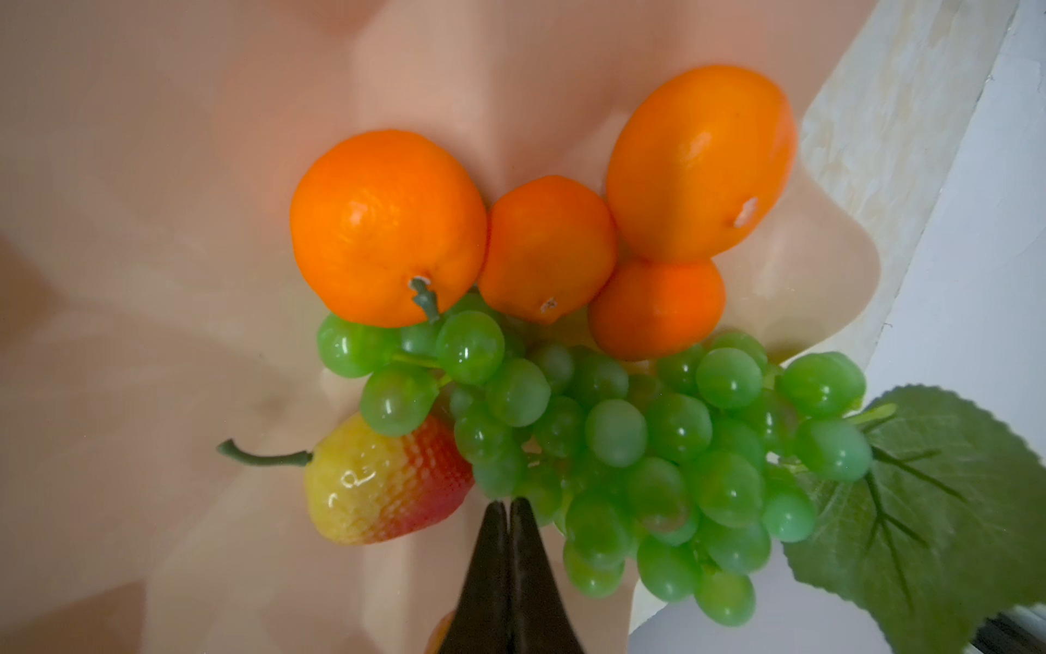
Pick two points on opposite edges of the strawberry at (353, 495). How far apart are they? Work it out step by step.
True size: about 3.3 cm
Edges: (339, 426), (364, 544)
Size in the image = sqrt((364 - 339)^2 + (544 - 426)^2) = 121 px
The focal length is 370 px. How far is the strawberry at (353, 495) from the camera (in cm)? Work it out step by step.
Depth = focal length * true size / size in the image = 370 * 3.3 / 121 = 10.1 cm
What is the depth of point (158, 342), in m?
0.079
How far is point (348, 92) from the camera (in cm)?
7.9
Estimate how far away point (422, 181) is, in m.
0.076
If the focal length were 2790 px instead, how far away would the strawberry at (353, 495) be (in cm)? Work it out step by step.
Depth = focal length * true size / size in the image = 2790 * 3.3 / 121 = 76.1 cm
